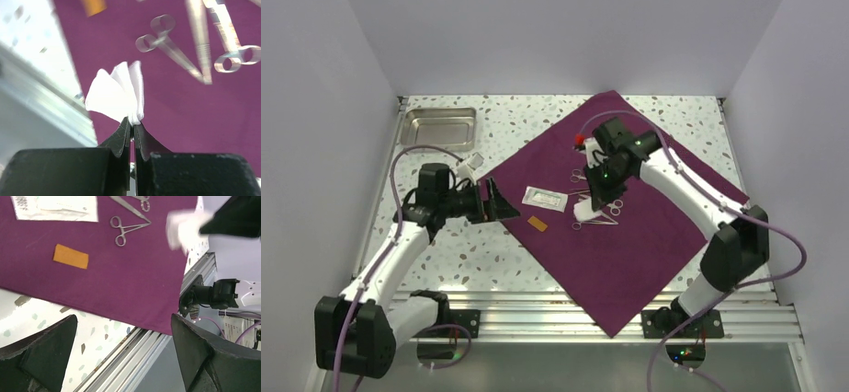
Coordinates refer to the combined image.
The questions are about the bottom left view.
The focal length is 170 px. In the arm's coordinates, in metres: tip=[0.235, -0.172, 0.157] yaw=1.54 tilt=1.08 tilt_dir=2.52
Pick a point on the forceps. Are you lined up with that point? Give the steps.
Forceps: pixel (122, 230)
Going straight down, the gripper lands at: (53, 302)
Error right in the image ~ 0.137 m
Error up in the image ~ 0.134 m
Image right, in the arm's axes = (cos(yaw), sin(yaw)) = (cos(1.54), sin(1.54)) = (0.031, 1.000)
Image up, in the arm's axes = (-sin(yaw), cos(yaw)) = (-1.000, 0.031)
Move = error right * image right + error up * image up = 0.137 * (0.031, 1.000) + 0.134 * (-1.000, 0.031) = (-0.130, 0.141) m
Goal = tip + move = (0.235, -0.172) + (-0.130, 0.141) = (0.105, -0.031) m
Distance to move = sqrt((-0.130)**2 + 0.141**2) = 0.192 m
Lined up (within 0.02 m)? 0.192 >= 0.02, so no
